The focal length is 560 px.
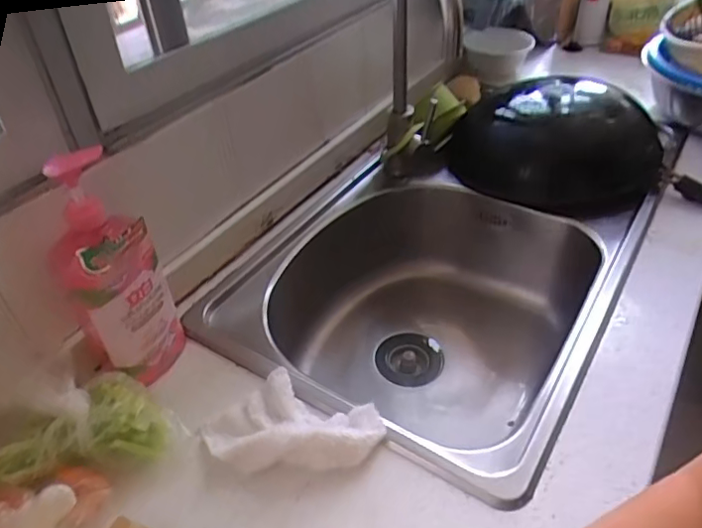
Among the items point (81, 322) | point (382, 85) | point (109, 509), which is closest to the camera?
point (109, 509)

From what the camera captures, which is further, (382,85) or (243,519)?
(382,85)

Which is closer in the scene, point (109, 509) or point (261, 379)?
point (109, 509)

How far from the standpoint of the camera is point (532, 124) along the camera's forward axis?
2.911 ft

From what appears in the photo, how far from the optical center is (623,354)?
641mm

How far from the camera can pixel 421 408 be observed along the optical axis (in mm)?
820

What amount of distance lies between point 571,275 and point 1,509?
82.0 centimetres

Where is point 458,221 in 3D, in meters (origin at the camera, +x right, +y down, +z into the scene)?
(0.182, -0.071, 0.945)

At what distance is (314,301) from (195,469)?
557 millimetres

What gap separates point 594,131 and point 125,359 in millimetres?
729

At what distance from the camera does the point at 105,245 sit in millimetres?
525

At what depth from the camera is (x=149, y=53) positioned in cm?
64.3

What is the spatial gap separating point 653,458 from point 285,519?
358 mm

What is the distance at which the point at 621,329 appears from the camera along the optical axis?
0.669 meters

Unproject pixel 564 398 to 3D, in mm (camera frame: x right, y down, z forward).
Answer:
(229, 144, 598)

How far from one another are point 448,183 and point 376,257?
19.5 cm

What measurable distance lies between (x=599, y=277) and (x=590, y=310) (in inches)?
1.90

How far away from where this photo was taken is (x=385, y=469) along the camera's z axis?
545mm

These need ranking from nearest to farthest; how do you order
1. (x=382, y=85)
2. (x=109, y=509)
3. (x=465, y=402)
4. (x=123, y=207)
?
(x=109, y=509)
(x=465, y=402)
(x=382, y=85)
(x=123, y=207)

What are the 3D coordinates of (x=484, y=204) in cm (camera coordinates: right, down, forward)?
(21.8, -9.6, 91.0)

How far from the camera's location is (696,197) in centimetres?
83.3

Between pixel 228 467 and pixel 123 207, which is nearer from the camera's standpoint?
pixel 228 467

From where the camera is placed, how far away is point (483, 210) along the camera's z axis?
3.000 ft
